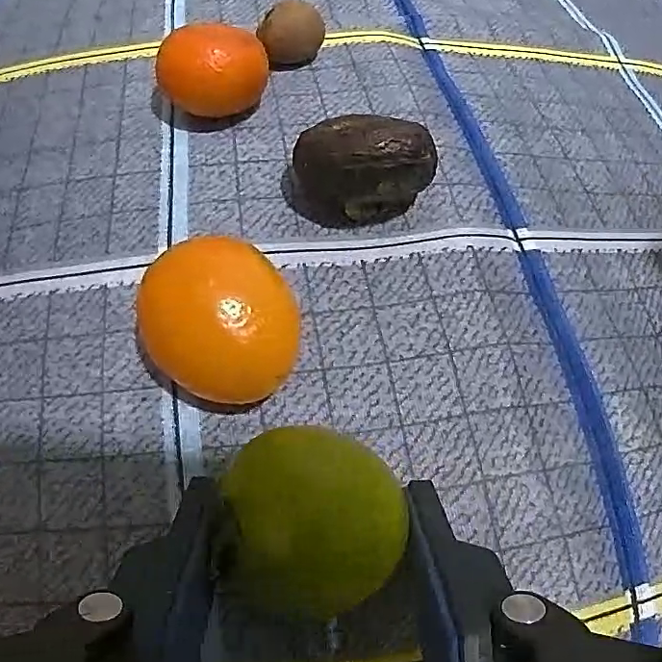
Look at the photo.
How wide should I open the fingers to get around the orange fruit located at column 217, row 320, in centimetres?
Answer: My estimate is 3.8 cm.
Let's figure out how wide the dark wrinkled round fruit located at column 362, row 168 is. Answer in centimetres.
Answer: I'd estimate 4.0 cm.
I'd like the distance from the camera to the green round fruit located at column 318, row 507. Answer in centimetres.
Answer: 9.9 cm or so.
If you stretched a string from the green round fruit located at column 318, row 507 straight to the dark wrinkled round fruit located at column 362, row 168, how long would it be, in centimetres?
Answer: Looks like 8.8 cm.
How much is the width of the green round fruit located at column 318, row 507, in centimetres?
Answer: Close to 3.1 cm.
